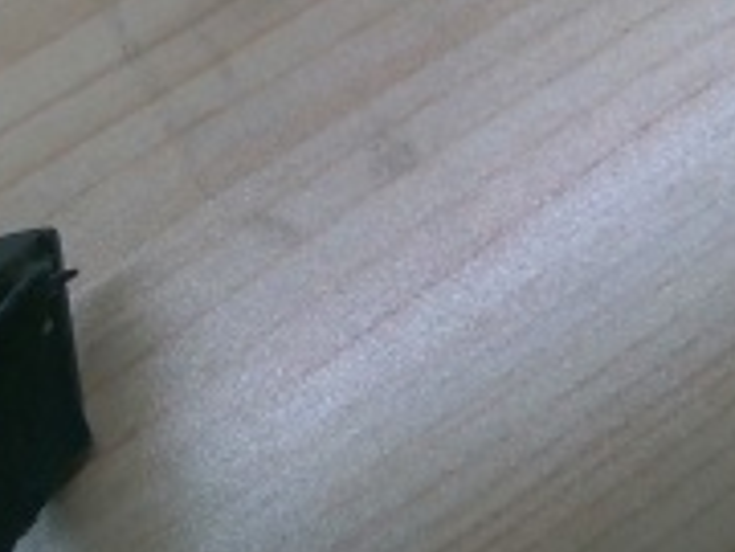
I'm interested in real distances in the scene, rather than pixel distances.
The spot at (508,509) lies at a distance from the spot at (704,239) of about 3.8 centimetres.
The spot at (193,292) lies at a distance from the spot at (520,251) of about 3.8 centimetres.
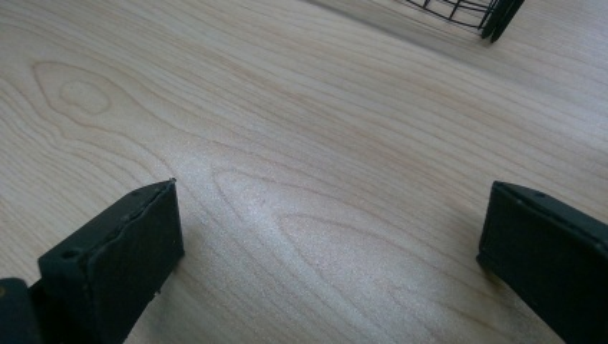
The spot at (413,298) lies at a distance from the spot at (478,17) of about 13.1 centimetres.
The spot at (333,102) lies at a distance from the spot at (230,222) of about 6.0 centimetres.
